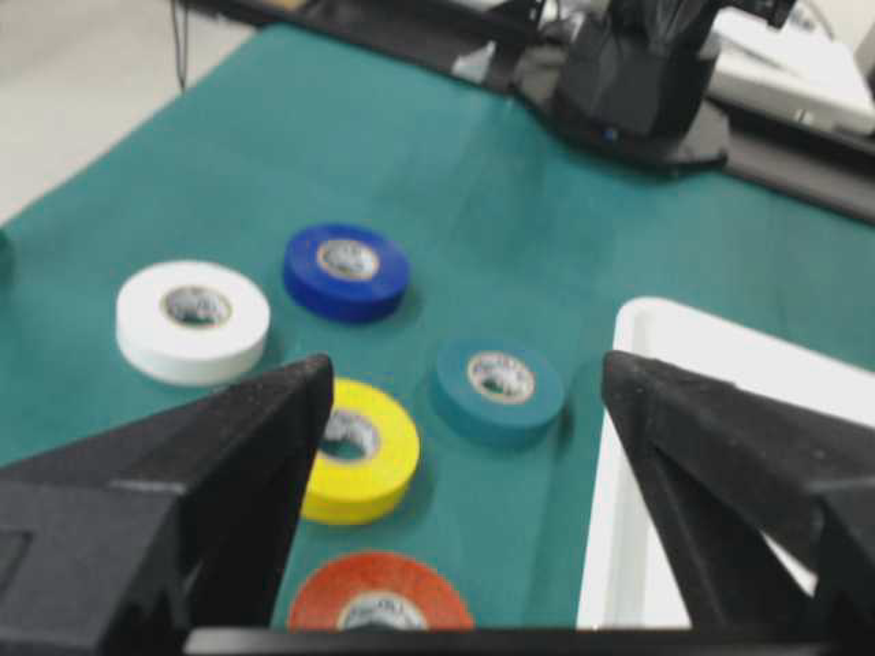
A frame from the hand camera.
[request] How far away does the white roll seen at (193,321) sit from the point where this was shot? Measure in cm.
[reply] I'd say 47.8 cm.
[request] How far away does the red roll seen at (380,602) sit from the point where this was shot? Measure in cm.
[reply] I'd say 35.8 cm.
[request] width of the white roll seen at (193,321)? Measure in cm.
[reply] Approximately 7.4 cm.
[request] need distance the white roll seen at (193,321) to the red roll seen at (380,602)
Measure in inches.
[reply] The distance is about 7.8 in.
